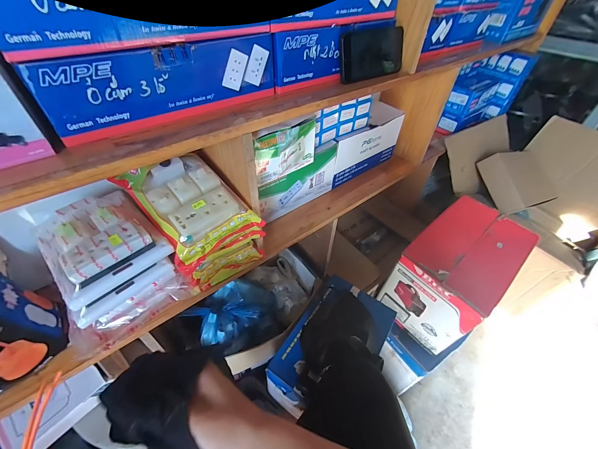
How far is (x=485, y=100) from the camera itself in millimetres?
990

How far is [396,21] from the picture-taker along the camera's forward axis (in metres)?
0.520

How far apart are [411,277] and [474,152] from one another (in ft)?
1.971

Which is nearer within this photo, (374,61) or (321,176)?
(374,61)

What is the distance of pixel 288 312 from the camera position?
2.623 ft

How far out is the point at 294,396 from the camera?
567 mm

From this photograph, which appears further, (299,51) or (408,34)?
(408,34)

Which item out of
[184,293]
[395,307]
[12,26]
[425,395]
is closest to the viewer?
[12,26]

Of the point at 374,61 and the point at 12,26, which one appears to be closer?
the point at 12,26

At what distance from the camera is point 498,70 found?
994mm

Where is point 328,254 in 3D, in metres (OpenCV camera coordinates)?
(0.088, 0.090, 0.787)

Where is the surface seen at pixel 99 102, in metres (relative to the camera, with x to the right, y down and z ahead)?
(-0.223, -0.136, 0.295)

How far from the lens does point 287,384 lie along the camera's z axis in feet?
1.889

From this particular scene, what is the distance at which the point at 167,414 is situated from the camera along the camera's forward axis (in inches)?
9.29

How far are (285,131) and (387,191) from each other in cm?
73.8

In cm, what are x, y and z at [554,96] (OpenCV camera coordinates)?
(136.1, -68.0, 140.2)

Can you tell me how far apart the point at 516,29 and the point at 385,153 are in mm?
546

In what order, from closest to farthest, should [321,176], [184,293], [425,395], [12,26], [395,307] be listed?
1. [12,26]
2. [184,293]
3. [321,176]
4. [395,307]
5. [425,395]

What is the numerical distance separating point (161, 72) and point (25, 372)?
46.4 centimetres

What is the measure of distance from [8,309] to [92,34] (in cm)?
37.8

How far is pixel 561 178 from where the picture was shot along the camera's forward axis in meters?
1.024

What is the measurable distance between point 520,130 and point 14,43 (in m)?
1.583

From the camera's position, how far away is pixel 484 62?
3.331 feet
